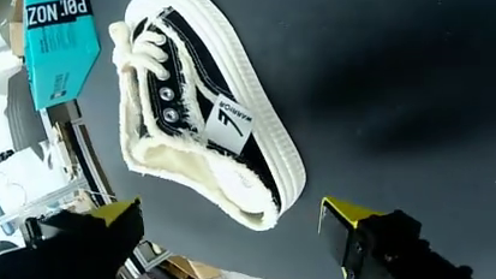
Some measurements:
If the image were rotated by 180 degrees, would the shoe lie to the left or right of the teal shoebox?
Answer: left
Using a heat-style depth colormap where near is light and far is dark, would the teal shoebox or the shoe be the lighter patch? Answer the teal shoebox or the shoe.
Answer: the shoe
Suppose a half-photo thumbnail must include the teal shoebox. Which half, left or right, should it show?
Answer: left
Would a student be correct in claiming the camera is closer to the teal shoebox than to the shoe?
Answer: no
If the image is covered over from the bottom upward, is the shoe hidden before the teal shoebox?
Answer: yes
